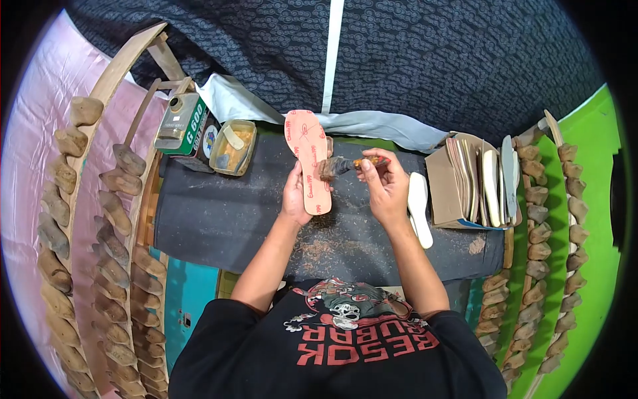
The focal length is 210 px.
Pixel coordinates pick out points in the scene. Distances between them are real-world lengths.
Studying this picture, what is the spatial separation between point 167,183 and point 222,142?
0.27m

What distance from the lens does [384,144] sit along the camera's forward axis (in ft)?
3.31

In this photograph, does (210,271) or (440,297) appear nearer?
(440,297)

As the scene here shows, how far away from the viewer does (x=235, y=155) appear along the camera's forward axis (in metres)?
0.65

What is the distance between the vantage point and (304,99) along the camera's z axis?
677 mm

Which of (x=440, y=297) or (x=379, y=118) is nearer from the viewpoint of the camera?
(x=440, y=297)

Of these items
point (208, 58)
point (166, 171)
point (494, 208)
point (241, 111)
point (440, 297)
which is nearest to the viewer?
point (440, 297)

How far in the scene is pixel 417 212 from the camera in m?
0.62

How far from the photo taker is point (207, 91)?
1.946 feet

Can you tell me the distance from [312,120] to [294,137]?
0.185 ft

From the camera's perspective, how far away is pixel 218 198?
0.64m

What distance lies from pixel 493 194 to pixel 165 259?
1.15 metres

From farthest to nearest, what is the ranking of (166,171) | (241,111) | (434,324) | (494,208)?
(241,111) → (166,171) → (494,208) → (434,324)

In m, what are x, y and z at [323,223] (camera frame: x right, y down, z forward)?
(0.032, 0.071, 0.623)

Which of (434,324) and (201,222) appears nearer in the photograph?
(434,324)

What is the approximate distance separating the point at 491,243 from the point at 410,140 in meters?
0.63

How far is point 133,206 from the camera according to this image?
1.405 feet

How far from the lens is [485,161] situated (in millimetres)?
450

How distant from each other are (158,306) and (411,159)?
1.12 meters

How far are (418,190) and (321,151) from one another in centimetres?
40.0

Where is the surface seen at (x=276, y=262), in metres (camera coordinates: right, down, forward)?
(-0.079, 0.133, 0.420)

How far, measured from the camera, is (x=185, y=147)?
0.43 metres

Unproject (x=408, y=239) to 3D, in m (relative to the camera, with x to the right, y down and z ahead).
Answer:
(0.167, 0.069, 0.330)
